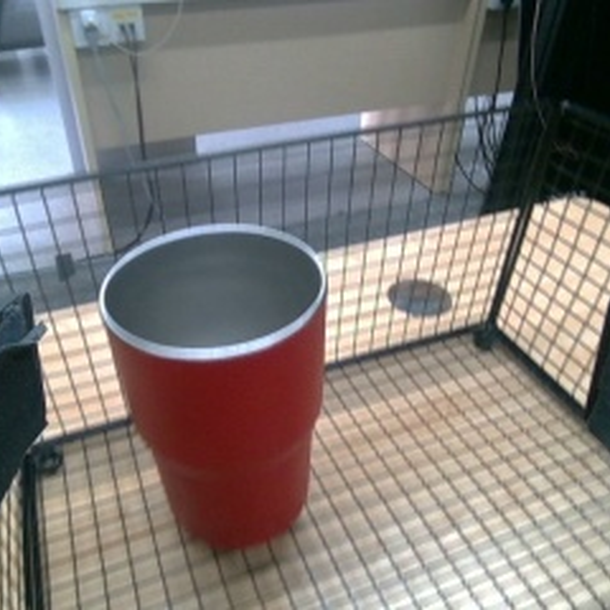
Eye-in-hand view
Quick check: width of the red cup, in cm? 7.4 centimetres.
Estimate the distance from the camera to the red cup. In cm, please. 25.3 centimetres.
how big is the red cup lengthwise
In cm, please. 14.3 centimetres.
